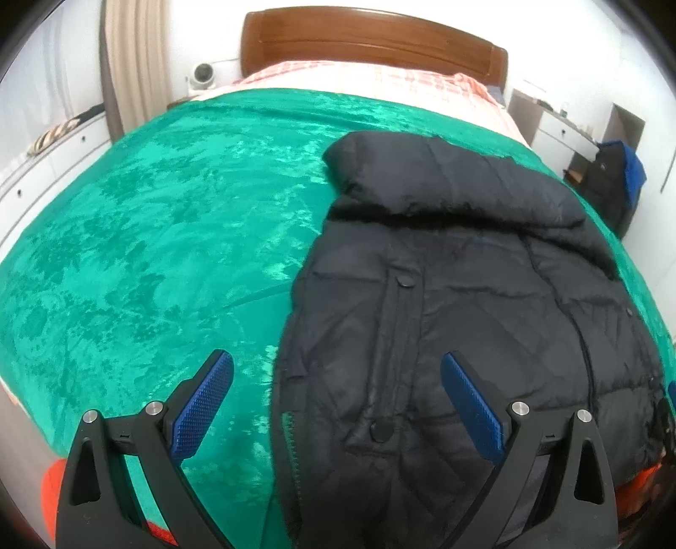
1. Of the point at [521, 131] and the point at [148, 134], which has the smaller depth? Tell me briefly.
The point at [148, 134], it seems.
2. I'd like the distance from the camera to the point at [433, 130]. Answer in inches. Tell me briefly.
Close to 24 inches.
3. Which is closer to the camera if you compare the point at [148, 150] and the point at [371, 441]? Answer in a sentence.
It's the point at [371, 441].
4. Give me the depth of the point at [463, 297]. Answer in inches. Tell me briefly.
Approximately 7 inches.
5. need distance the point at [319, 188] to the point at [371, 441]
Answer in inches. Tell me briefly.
Estimated: 11 inches.
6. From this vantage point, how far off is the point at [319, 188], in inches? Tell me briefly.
Estimated at 13 inches.
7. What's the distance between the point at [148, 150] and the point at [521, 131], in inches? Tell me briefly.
Looks like 84 inches.
